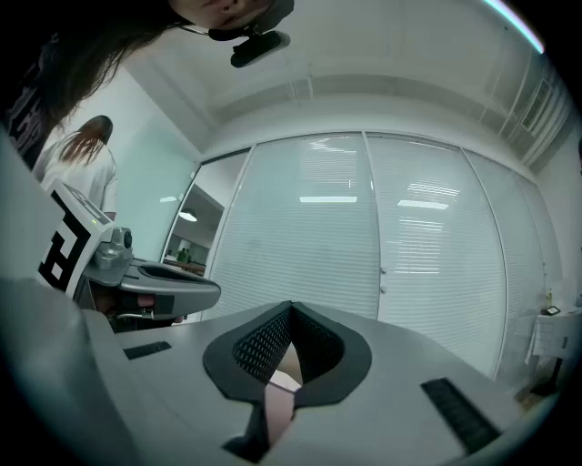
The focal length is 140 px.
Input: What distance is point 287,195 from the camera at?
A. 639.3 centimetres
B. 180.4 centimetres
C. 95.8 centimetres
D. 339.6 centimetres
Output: C
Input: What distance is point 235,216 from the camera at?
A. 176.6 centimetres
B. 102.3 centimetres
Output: B
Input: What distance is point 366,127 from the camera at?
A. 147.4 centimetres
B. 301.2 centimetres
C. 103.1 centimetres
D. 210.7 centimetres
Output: C
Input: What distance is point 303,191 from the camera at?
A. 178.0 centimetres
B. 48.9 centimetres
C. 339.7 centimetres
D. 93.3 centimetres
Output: D
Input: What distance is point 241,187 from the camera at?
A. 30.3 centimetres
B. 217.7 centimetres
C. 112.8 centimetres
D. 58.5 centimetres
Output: C
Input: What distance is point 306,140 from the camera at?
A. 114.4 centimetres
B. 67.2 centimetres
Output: A
